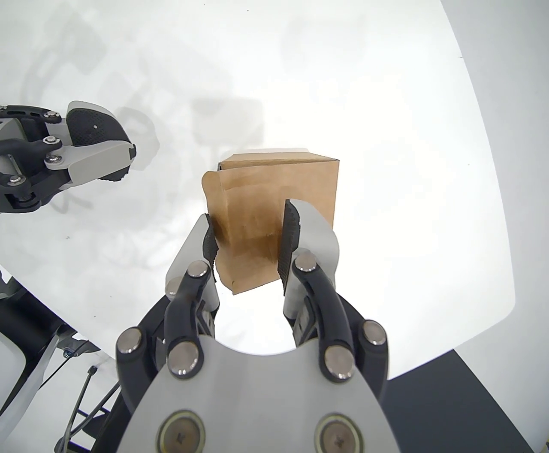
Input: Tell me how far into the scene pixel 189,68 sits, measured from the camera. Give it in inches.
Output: 7 in
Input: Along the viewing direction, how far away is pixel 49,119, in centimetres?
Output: 12 cm
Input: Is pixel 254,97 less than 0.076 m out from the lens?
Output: no
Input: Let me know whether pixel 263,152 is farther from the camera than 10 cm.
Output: yes
